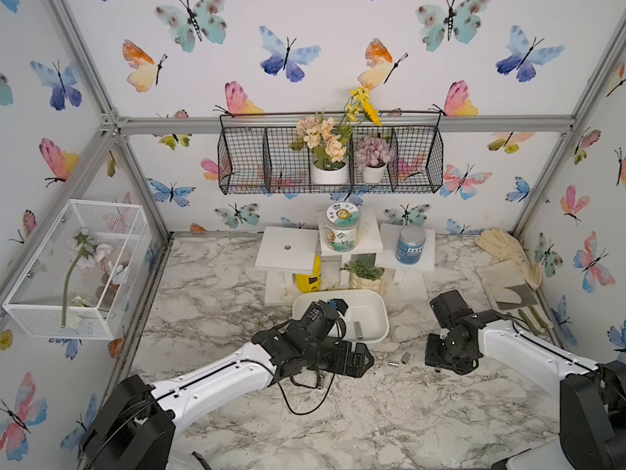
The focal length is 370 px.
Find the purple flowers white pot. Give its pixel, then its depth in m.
(372, 155), 0.912 m
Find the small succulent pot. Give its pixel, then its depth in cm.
(362, 277), 100.0 cm
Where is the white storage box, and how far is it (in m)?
(367, 315), 1.044 m
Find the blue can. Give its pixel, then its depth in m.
(412, 239), 0.899 m
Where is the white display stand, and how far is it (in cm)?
(291, 259), 96.4 cm
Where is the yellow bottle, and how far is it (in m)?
(312, 283), 1.027 m
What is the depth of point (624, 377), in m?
0.462
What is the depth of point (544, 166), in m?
1.071
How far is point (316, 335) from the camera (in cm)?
65.3
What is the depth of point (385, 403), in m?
0.885
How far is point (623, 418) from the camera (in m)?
0.472
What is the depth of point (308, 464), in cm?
80.4
